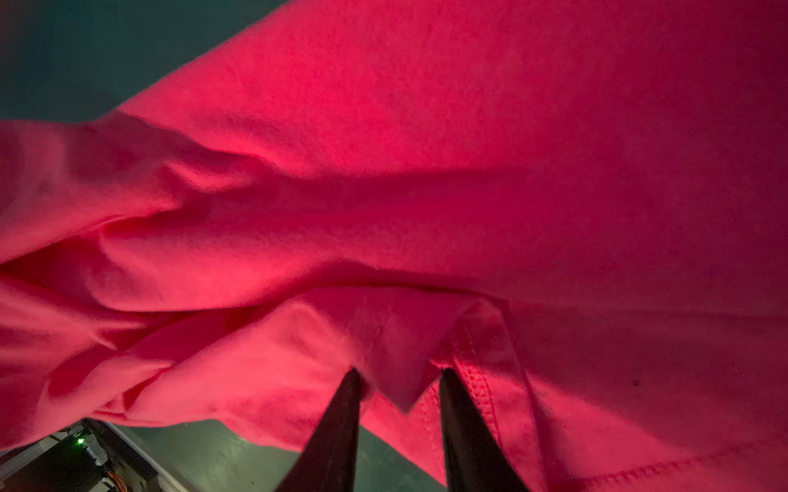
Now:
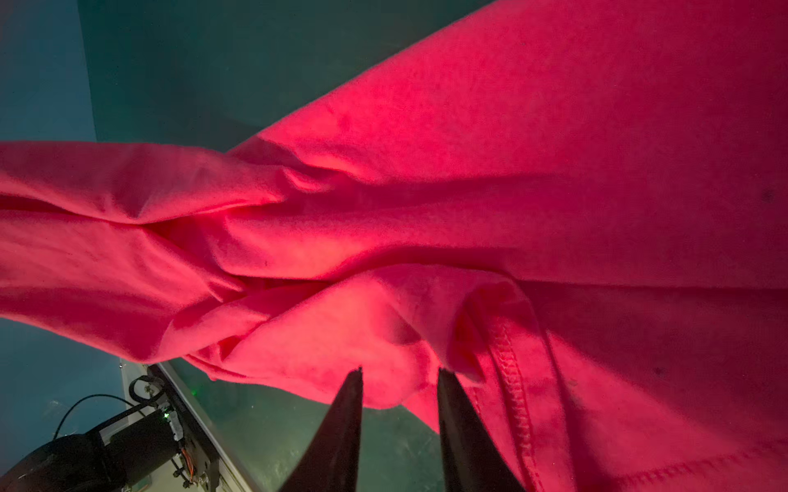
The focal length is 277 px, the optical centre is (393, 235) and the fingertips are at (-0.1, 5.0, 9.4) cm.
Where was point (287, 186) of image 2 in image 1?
[179, 185]
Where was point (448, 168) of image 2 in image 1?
[398, 156]
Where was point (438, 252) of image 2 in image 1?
[390, 274]
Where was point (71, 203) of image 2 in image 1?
out of view
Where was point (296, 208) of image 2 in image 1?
[199, 211]
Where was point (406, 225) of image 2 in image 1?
[345, 244]
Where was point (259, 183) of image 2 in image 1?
[136, 190]
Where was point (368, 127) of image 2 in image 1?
[285, 95]
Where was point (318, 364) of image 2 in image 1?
[253, 397]
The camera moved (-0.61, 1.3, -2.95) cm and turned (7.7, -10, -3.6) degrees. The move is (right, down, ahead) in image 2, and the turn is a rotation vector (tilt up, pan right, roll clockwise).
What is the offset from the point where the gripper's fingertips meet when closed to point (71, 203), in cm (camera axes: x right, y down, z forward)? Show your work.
In image 1: out of view, so can't triangulate
Estimated depth ≈ 15.0 cm
Right of the camera = (x - centre x) * depth / focal length = (71 - 393) * 15.0 / 277 = -17.4 cm
Down from the camera = (y - centre y) * depth / focal length = (203 - 235) * 15.0 / 277 = -1.7 cm
From the fingertips = (right, down, depth) - fingertips = (-17.4, -1.7, 15.0) - (-0.1, 5.0, 9.4) = (-17.3, -6.7, 5.6) cm
Between the fingers? no
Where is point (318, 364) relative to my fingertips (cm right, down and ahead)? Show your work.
In image 1: (253, 397)
Lens distortion: small
Without the rotation = (253, 397) rotated by (-7.7, 10, 3.6) degrees = (289, 428)
Disparity in y = 428 - 364 = 64 px
Pixels from centre = 428 - 235 = 193 px
Depth = (focal length * move down - pixels from centre * move ahead) / disparity = (277 * 1.3 - 193 * (-2.95)) / 64 = (360.1 - (-569.35)) / 64 = 929.45 / 64 = 14.5 cm
Right of the camera ≈ -3.9 cm
Down from the camera ≈ 6.3 cm
From the fingertips = (right, down, depth) - fingertips = (-3.9, 6.3, 14.5) - (-0.1, 5.0, 9.4) = (-3.8, 1.3, 5.1) cm
Between the fingers? no
